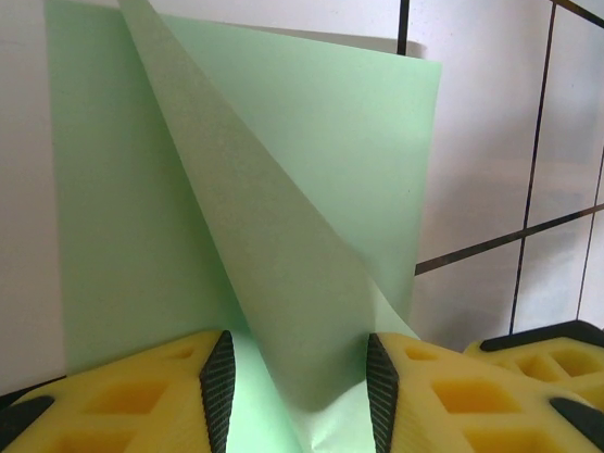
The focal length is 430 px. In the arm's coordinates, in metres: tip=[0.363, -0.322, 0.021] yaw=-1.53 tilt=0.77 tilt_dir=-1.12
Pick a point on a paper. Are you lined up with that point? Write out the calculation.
Paper: at (301, 137)
Going straight down, the gripper lands at: (299, 351)
Offset right in the image ≈ 0.010 m
Offset up in the image ≈ 0.046 m
Image right, in the arm's axes = (cos(yaw), sin(yaw)) = (cos(-1.53), sin(-1.53)) = (0.041, -0.999)
Image up, in the arm's axes = (-sin(yaw), cos(yaw)) = (0.999, 0.041)
Move = offset right × image right + offset up × image up = 0.010 × (0.041, -0.999) + 0.046 × (0.999, 0.041) = (0.046, -0.008) m
New position = tip + move = (0.363, -0.322) + (0.046, -0.008) = (0.409, -0.330) m
Length of the move = √(0.046² + (-0.008)²) = 0.047 m
Lined up (within 0.02 m)? 0.047 ≥ 0.02, so no
